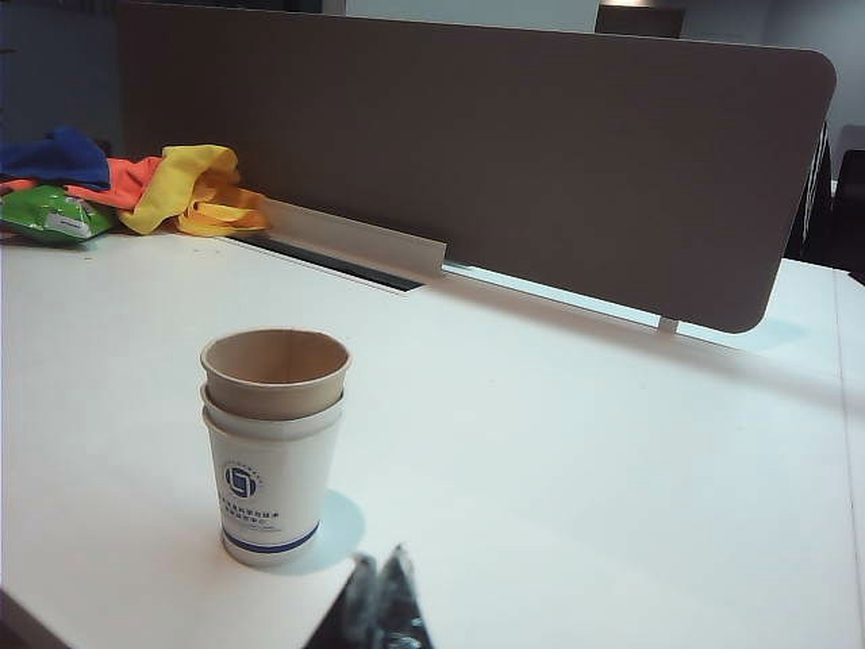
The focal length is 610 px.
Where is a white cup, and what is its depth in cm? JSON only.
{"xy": [272, 465], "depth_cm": 31.3}
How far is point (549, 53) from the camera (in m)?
0.77
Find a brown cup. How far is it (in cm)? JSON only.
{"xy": [265, 372], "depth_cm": 36.1}
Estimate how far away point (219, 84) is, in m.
1.05
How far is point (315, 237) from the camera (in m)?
1.00
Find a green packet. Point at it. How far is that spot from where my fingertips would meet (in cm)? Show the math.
Where the fingertips would meet: at (382, 562), depth ≈ 9.6 cm
Green packet: at (41, 212), depth ≈ 81.6 cm
Ahead = object depth - fingertip depth = 81.6 - 9.6 = 72.0 cm
Right of the fingertips ≈ -51.9 cm
Down from the fingertips ≈ -18.2 cm
Straight-line distance = √(ahead² + right² + down²) = √(72.0² + (-51.9)² + (-18.2)²) = 90.6 cm
